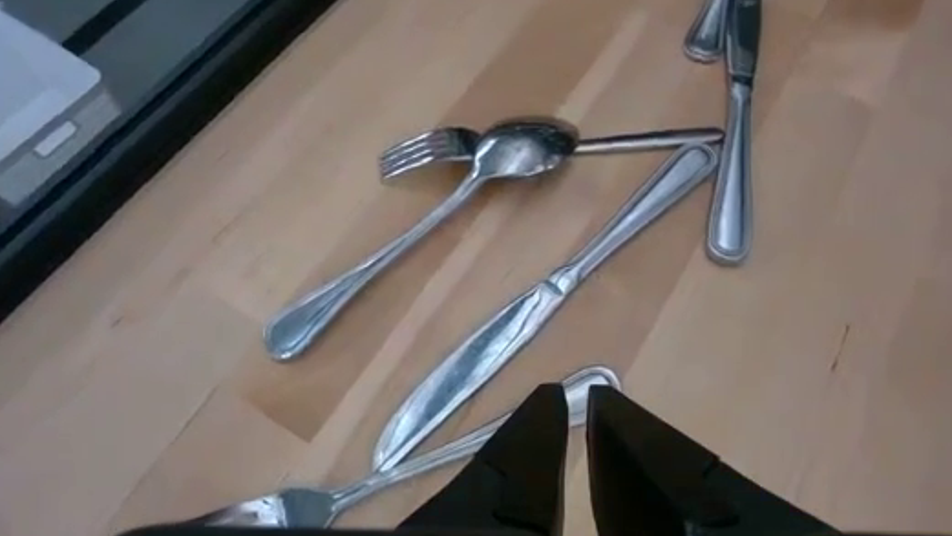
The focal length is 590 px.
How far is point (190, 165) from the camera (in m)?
0.290
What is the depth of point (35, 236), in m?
0.253
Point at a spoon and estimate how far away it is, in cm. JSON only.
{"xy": [527, 145], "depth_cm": 28.8}
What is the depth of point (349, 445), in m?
0.236
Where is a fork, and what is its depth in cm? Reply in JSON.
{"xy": [446, 145], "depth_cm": 28.8}
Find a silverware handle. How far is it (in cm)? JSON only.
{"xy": [729, 213], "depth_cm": 27.9}
